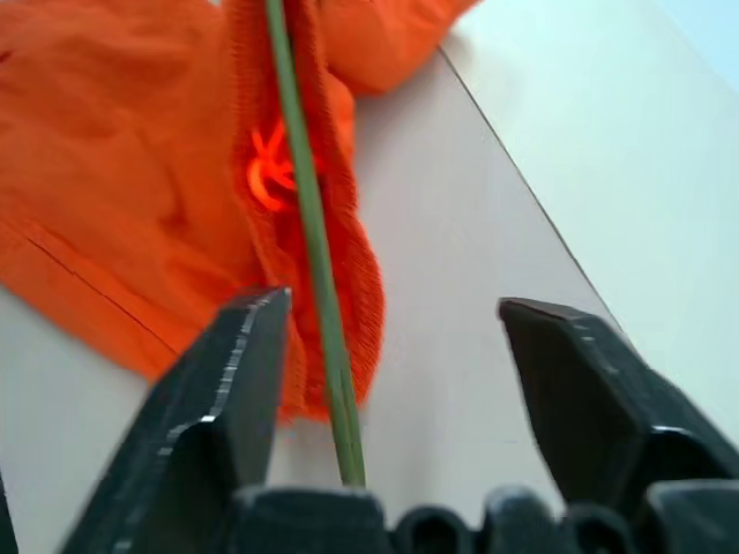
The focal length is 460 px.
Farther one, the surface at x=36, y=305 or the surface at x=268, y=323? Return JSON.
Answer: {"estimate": "surface at x=36, y=305"}
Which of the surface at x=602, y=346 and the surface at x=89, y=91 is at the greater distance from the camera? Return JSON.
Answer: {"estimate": "surface at x=89, y=91"}
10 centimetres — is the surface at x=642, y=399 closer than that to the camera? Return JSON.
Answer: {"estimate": true}
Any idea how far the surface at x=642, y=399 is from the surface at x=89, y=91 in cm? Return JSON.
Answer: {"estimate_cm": 34.8}
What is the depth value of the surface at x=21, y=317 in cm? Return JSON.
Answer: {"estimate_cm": 23.6}
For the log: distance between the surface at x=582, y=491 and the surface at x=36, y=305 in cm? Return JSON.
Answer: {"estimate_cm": 25.9}
